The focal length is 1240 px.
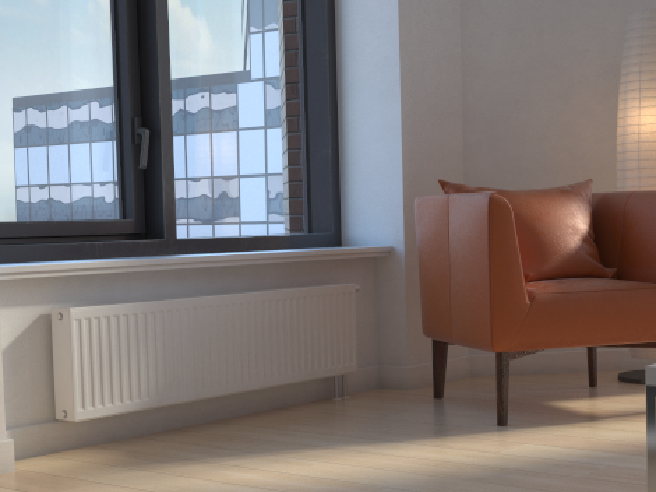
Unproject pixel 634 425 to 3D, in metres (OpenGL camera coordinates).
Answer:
(1.03, -0.60, -4.08)

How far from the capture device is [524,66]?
550cm

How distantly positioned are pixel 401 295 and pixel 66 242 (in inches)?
57.2

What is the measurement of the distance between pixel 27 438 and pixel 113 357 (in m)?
0.37

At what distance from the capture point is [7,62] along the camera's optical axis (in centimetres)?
428

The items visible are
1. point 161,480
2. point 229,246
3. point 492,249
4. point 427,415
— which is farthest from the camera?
point 229,246

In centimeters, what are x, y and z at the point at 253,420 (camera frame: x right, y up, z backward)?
(-27, -63, -450)

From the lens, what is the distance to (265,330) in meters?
4.59

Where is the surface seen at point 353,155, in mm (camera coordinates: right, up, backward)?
(113, 383, -5317)

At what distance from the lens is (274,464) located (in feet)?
12.0

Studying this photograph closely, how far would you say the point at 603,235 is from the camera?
4.81 m

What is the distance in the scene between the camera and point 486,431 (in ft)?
13.4

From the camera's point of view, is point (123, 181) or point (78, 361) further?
point (123, 181)

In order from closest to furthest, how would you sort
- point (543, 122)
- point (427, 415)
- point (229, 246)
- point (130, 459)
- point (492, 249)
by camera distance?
point (130, 459) → point (492, 249) → point (427, 415) → point (229, 246) → point (543, 122)

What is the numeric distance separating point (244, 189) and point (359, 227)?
533mm

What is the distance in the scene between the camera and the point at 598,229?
485 cm

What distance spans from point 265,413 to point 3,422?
1206 mm

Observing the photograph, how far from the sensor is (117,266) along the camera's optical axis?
4.09m

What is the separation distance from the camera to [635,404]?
4531 mm

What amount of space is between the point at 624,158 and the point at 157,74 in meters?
1.94

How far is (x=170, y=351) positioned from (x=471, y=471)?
126 cm

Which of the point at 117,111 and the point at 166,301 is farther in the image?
the point at 117,111

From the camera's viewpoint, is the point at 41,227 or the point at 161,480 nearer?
the point at 161,480
